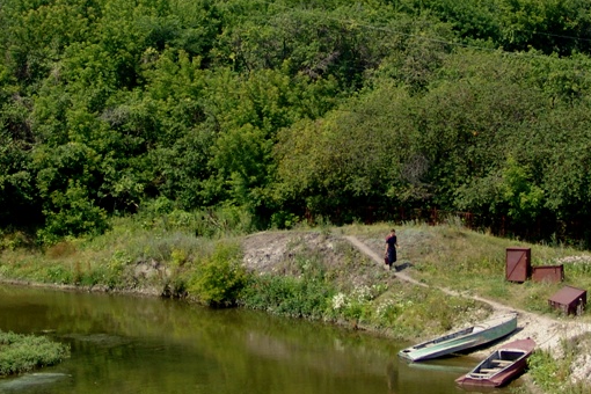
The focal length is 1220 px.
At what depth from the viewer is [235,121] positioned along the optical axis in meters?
49.9

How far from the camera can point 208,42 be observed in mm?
61168

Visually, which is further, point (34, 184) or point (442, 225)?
point (34, 184)

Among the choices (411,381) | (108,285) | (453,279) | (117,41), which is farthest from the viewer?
(117,41)

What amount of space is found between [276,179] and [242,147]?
1.83 metres

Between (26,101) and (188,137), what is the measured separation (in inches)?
331

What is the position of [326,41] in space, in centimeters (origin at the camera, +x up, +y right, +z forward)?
(718, 142, 5656)

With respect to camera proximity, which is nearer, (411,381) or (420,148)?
(411,381)

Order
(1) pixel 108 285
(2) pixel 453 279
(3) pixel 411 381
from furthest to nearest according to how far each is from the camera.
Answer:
(1) pixel 108 285 > (2) pixel 453 279 > (3) pixel 411 381

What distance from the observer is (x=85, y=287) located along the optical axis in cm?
4450

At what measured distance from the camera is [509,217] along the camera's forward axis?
138ft

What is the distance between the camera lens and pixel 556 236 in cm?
4141

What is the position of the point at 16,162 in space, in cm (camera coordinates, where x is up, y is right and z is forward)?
(138, -1132, 4985)

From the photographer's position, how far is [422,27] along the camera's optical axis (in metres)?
58.2

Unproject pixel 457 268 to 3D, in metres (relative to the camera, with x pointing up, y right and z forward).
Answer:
(-2.20, 4.99, 37.53)

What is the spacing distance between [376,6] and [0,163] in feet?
74.7

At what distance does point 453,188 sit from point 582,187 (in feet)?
16.7

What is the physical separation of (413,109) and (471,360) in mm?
15634

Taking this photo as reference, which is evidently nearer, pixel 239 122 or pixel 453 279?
pixel 453 279

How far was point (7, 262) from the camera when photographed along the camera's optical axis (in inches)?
1881

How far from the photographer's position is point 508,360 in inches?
1198

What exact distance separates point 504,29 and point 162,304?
92.9ft

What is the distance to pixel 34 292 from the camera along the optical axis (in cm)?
4415
